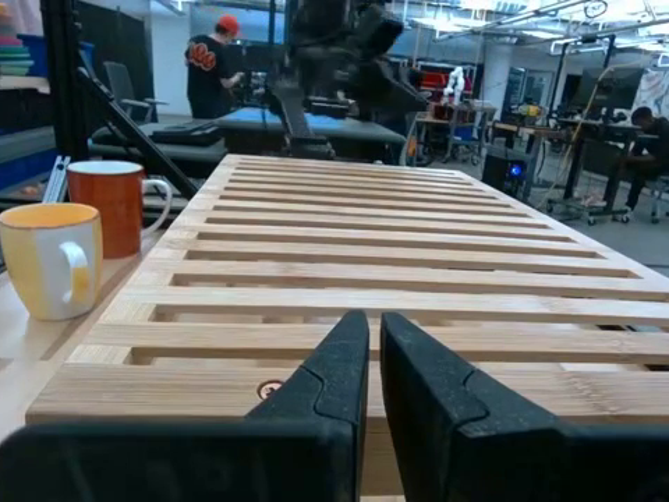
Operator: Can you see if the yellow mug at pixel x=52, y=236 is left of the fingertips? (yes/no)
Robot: Yes.
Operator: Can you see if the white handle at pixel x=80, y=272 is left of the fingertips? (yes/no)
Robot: Yes.
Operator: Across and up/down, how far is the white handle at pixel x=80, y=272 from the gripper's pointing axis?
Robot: 10 in to the left and 5 in down.
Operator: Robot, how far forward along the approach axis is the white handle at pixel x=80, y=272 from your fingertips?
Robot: Around 12 in.
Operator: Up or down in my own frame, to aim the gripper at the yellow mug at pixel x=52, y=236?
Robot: Down.
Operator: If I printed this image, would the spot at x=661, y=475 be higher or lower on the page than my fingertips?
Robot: Lower.
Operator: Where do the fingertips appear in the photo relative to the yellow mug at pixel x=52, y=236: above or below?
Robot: Below.
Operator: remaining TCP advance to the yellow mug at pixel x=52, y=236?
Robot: Around 12 in.
